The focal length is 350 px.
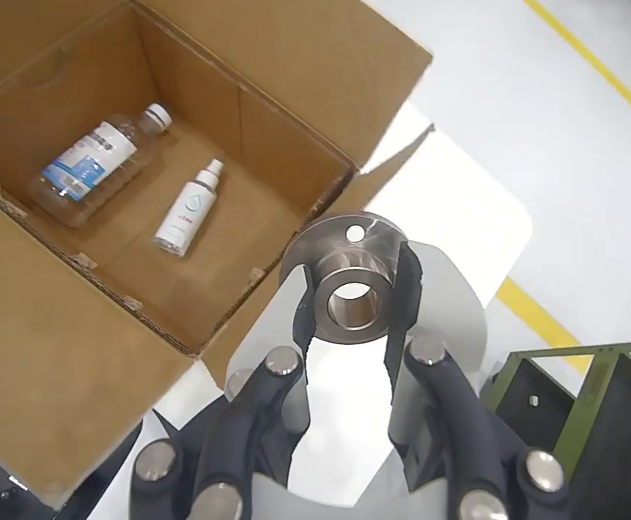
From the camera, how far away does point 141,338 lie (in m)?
0.279

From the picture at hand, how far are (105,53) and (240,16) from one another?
0.548 feet

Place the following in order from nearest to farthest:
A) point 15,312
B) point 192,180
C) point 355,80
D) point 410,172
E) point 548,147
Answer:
1. point 15,312
2. point 355,80
3. point 192,180
4. point 410,172
5. point 548,147

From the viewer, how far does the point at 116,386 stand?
0.259m

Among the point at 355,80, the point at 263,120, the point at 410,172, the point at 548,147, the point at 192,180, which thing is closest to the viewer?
the point at 355,80

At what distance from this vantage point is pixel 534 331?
1.212m

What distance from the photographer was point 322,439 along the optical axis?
1.411ft

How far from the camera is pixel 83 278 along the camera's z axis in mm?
289

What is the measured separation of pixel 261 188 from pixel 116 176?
6.79 inches

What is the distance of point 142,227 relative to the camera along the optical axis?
1.546 ft

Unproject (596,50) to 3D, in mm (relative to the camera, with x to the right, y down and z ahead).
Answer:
(1538, -1169, 1722)

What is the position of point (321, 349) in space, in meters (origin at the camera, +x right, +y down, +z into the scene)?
(0.004, 0.120, 0.461)

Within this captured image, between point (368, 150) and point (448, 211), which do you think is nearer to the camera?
point (368, 150)

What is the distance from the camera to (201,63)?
0.384 m

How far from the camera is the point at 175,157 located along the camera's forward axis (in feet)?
1.647

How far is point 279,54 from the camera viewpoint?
337 millimetres

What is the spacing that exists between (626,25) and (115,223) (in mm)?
2923

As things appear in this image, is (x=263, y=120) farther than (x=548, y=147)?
No

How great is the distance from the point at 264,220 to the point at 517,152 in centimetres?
138.1

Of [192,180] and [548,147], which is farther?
[548,147]

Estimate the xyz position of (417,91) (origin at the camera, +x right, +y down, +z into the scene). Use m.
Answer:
(0.404, -0.685, 1.407)

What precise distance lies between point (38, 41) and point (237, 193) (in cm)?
24.6

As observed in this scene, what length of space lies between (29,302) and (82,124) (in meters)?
0.249
